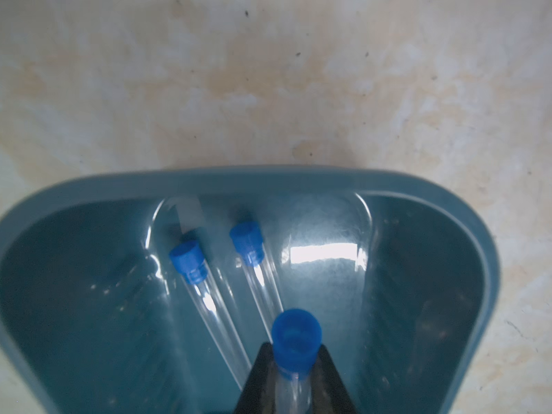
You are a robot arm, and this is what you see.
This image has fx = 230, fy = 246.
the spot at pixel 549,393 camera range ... 7.8 in
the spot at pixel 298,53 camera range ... 4.1 in
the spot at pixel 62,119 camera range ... 4.4 in
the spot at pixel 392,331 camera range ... 4.9 in
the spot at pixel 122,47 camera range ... 4.0 in
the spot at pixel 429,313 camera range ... 3.8 in
